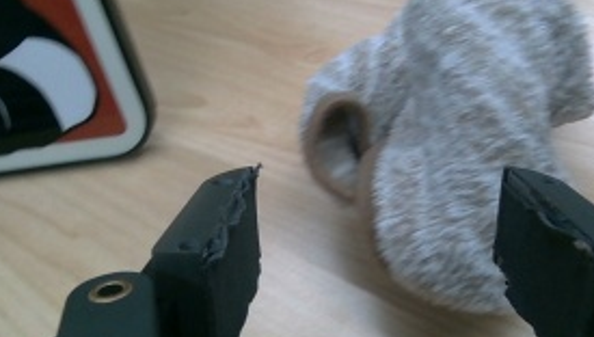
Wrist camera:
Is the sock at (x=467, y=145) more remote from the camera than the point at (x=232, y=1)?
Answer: no
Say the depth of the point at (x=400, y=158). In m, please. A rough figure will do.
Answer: approx. 0.16 m
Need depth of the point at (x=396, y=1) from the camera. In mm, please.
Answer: approx. 294 mm
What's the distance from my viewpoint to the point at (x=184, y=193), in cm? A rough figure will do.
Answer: approx. 23 cm
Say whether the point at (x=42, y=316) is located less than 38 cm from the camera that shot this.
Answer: yes
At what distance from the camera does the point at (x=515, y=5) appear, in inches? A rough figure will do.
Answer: approx. 6 in
